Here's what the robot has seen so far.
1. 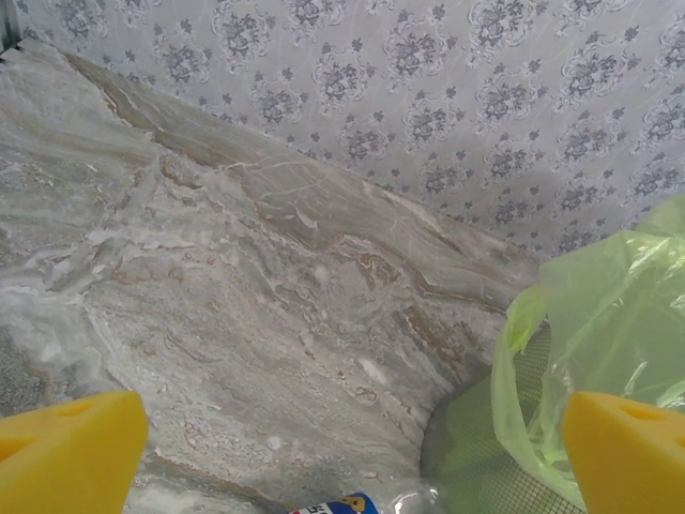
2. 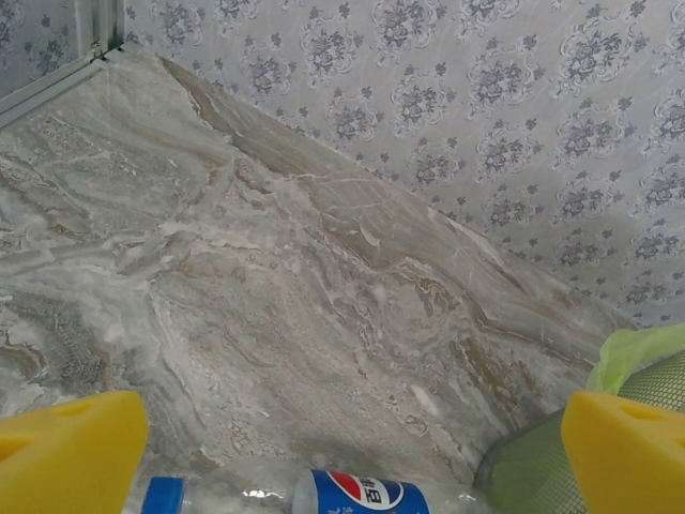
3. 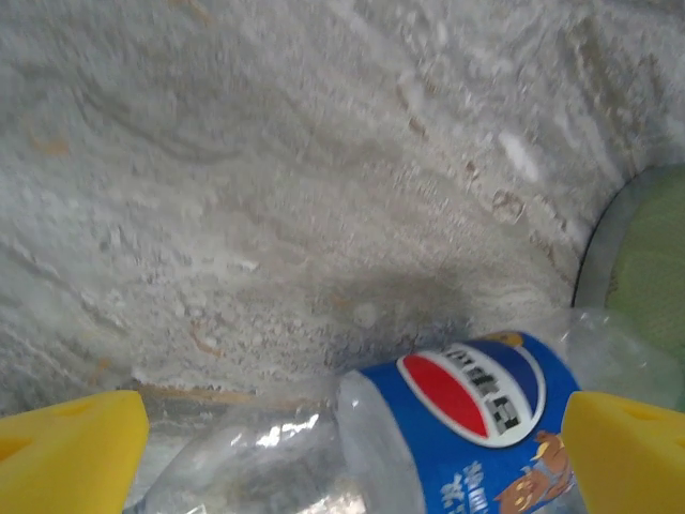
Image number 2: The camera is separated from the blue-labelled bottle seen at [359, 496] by 257 millimetres.
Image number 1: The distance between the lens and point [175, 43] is 464 millimetres.
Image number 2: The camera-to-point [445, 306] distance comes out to 453 millimetres.
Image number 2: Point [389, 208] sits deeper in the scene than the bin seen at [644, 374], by 267 millimetres.
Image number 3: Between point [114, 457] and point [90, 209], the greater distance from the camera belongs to point [90, 209].
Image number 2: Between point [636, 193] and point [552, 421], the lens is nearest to point [552, 421].
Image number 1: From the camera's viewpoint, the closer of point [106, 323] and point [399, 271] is point [106, 323].
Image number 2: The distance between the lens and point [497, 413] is 400 millimetres.
